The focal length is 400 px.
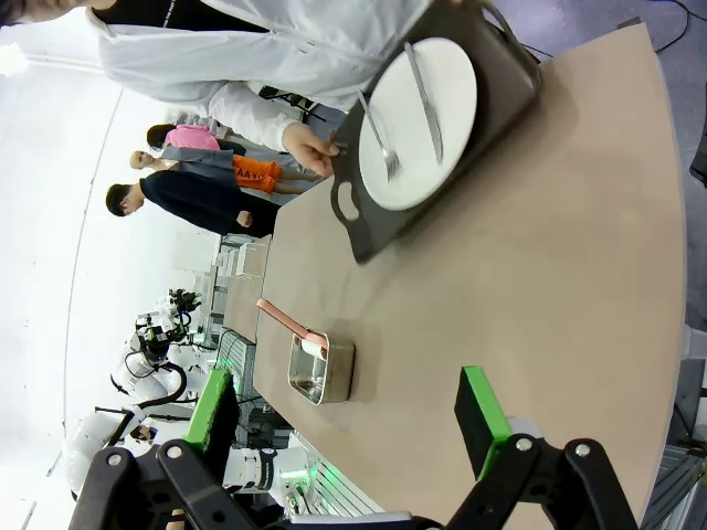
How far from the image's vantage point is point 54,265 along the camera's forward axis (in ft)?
12.011

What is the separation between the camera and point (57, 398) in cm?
355.1

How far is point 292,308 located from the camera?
1011mm

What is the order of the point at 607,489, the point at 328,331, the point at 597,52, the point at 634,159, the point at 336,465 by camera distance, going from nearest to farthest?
1. the point at 607,489
2. the point at 634,159
3. the point at 597,52
4. the point at 336,465
5. the point at 328,331

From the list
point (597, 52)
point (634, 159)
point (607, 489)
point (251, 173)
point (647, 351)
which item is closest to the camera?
point (607, 489)

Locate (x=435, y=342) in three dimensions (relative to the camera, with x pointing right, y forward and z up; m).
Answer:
(0.103, 0.499, -0.090)

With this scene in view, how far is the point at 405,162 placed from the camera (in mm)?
539

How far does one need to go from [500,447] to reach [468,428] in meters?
0.025

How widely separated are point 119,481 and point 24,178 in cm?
523.3

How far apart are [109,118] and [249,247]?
11.240 ft

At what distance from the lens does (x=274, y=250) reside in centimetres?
124.5

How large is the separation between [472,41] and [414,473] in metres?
0.558

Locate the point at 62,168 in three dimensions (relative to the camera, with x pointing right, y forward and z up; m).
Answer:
(-3.424, 3.708, 1.212)

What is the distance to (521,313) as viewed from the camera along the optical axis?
38.7cm

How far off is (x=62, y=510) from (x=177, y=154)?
3.731 metres

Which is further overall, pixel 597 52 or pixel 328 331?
pixel 328 331

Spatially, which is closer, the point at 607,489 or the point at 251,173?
the point at 607,489

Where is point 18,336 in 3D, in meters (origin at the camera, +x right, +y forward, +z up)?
(-3.860, 3.393, -0.736)

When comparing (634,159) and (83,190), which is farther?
(83,190)

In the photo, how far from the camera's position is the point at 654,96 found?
26.6 centimetres

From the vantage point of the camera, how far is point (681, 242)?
0.241 metres

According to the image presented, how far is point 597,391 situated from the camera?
0.291 m

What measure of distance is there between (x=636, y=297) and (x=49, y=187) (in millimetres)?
5160
